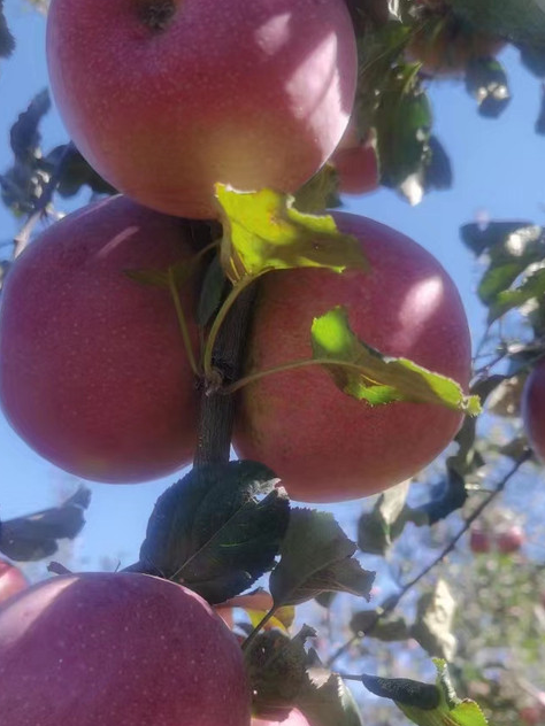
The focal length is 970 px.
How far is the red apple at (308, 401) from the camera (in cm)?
27.3
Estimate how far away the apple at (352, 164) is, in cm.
44.0
